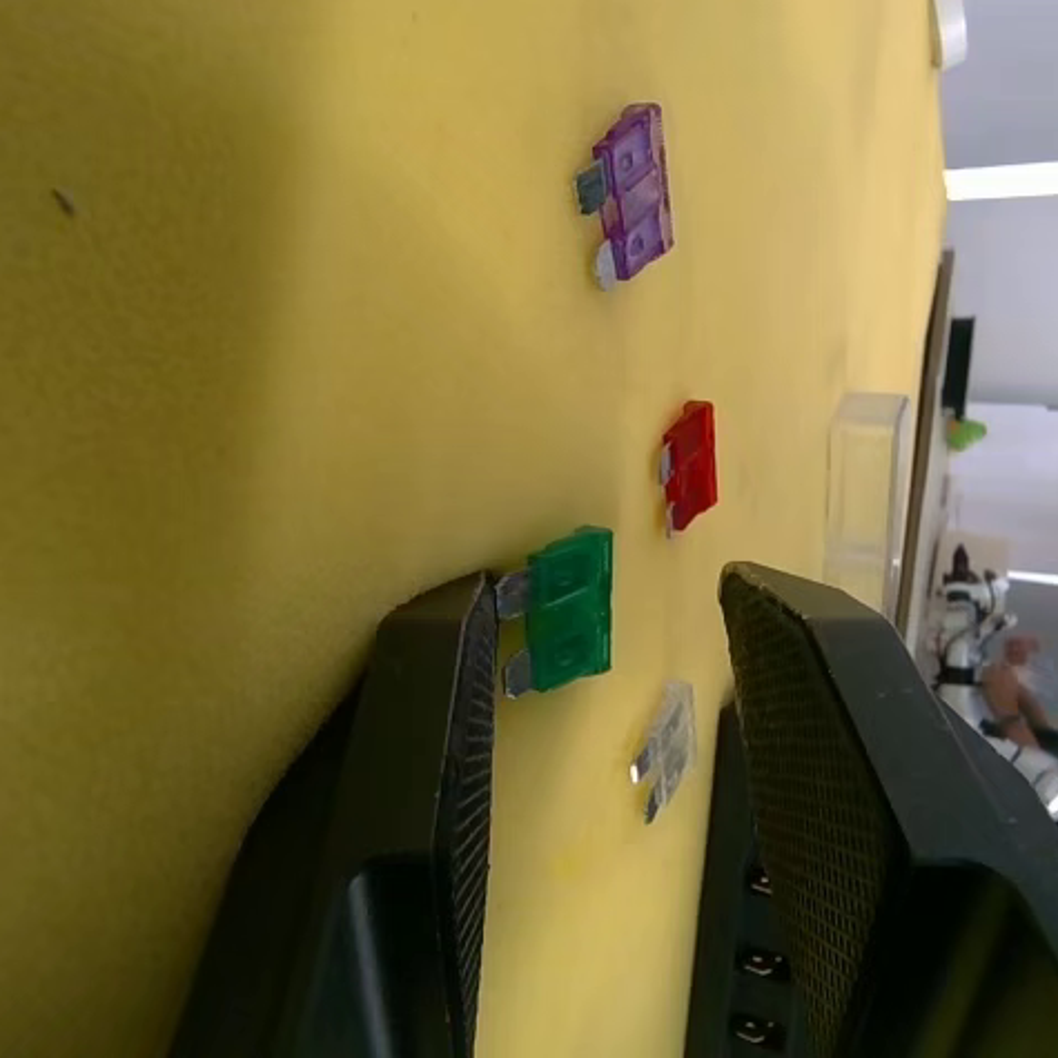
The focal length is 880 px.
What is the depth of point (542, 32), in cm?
10.0
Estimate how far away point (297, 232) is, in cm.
7.2
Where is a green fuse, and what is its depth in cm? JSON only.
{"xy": [569, 609], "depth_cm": 10.3}
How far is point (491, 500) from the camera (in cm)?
9.7
